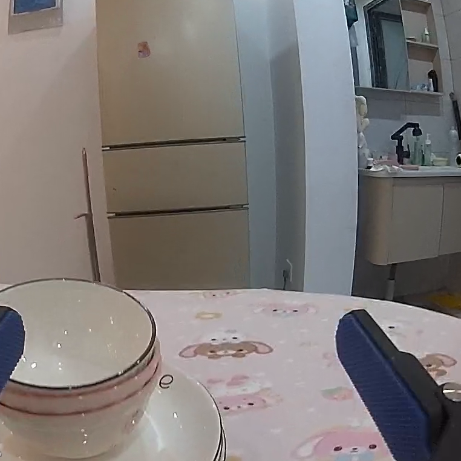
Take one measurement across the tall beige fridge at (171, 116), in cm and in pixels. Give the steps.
Actual size ≈ 51.2 cm
Opposite edges: (102, 119), (242, 113)
Apparent size = √((242 - 102)² + (119 - 113)²) = 140 px
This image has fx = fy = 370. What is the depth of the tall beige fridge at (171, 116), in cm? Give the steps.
Depth = focal length · actual size / apparent size = 370 · 51.2 / 140 = 135.3 cm
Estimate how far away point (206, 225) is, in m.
1.363
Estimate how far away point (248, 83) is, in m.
1.783
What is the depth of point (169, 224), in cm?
136.3
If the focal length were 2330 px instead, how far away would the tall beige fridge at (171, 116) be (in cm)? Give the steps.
Depth = focal length · actual size / apparent size = 2330 · 51.2 / 140 = 852.1 cm
